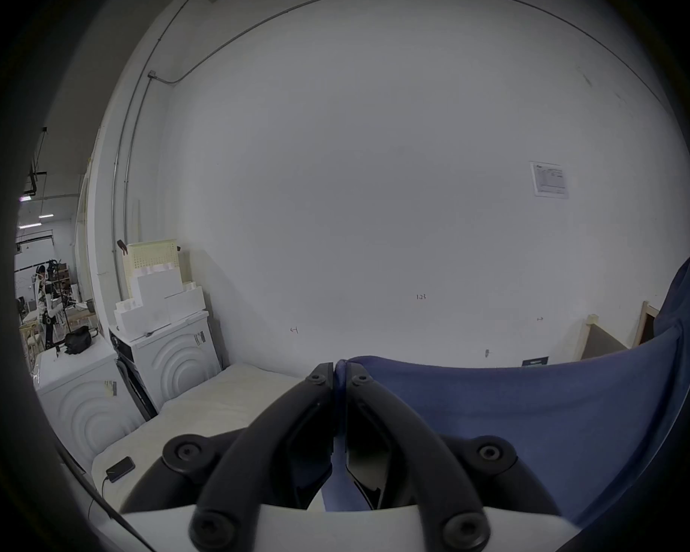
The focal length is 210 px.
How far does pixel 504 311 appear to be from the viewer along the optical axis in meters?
0.77

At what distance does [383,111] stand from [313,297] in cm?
94.1

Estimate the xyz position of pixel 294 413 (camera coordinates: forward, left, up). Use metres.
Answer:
(0.063, 0.017, -0.048)

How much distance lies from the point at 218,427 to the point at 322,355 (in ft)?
2.09

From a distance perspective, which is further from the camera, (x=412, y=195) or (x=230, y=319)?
(x=230, y=319)

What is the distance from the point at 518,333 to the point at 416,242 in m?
0.66

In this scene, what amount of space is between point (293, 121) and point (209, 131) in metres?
0.74

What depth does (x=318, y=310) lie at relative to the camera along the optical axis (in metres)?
1.03

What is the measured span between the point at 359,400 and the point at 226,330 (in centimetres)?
149.6

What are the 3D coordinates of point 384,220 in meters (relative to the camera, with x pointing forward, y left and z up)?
(0.865, -0.165, 0.234)

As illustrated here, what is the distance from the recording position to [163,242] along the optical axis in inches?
40.32

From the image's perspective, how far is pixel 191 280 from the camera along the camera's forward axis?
1.32 metres

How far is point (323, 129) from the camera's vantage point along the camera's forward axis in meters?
0.85

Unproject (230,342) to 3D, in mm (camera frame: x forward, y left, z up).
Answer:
(1290, 786, -465)

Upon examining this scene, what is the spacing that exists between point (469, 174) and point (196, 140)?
176.7 cm

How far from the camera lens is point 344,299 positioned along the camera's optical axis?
0.98 meters

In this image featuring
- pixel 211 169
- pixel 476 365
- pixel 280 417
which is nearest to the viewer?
pixel 280 417

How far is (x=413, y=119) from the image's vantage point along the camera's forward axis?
0.73m

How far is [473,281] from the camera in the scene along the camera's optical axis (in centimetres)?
79.6

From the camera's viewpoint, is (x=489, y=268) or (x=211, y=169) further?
(x=211, y=169)

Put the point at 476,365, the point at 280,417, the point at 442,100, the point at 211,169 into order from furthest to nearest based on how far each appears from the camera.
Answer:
the point at 211,169 > the point at 476,365 > the point at 442,100 > the point at 280,417

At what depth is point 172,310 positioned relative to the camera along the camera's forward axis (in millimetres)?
948

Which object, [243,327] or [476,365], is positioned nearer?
[476,365]
